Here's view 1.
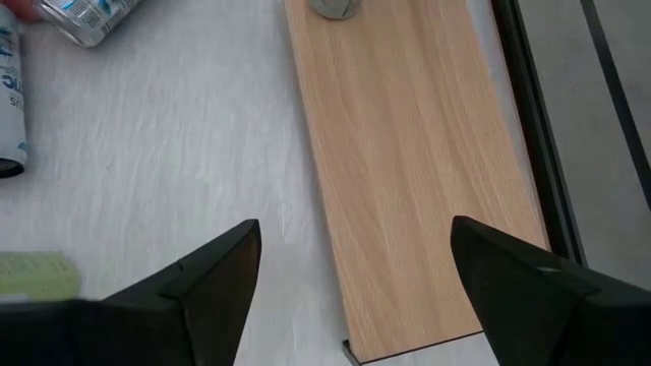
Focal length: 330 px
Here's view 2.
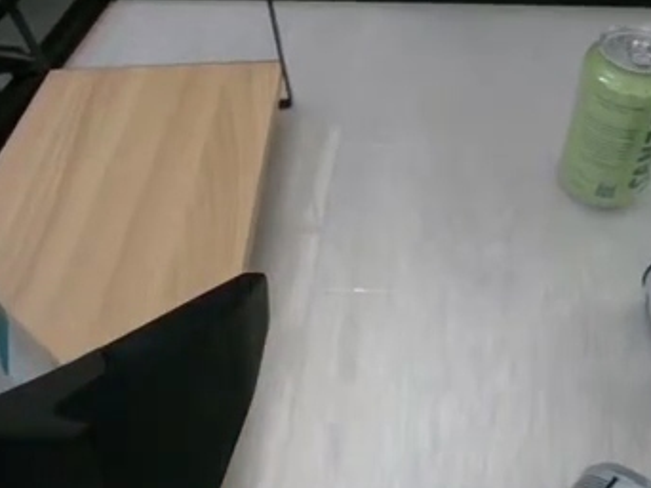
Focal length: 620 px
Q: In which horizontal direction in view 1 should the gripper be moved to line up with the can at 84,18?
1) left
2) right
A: 1) left
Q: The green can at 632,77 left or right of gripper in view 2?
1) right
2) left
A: 1) right
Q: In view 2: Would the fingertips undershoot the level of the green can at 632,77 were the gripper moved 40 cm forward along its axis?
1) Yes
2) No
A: 2) No
